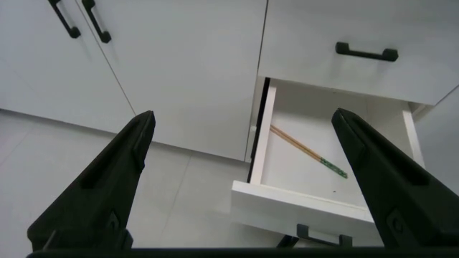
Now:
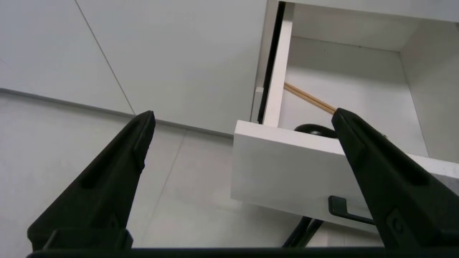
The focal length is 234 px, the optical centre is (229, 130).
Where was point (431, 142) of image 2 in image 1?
hidden
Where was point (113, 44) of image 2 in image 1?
[134, 93]
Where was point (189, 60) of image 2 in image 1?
[196, 107]
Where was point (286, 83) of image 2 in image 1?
[272, 126]
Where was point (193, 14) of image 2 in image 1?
[200, 79]
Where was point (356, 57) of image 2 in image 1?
[331, 102]
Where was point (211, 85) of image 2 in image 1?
[213, 124]
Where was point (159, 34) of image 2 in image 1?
[173, 89]
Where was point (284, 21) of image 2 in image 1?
[270, 87]
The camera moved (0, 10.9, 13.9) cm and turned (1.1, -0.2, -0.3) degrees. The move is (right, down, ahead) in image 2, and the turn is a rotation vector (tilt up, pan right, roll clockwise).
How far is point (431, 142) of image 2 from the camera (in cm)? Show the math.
Same point in image 1: hidden, so can't triangulate
Depth by eye ≈ 43.2 cm
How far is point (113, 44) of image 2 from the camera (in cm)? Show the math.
Same point in image 1: (134, 93)
Lens distortion: small
With the camera's turn undone = (134, 93) rotated by (-1.1, 0.2, 0.3) degrees = (135, 97)
Disparity in y = 97 - 44 = 53 px
Pixels from centre = 97 - 130 = -33 px
Depth = (focal length * move down - pixels from centre * move ahead) / disparity = (234 * 10.9 - (-33) * 13.9) / 53 = (2550.6 - (-458.7)) / 53 = 3009.3 / 53 = 56.8 cm
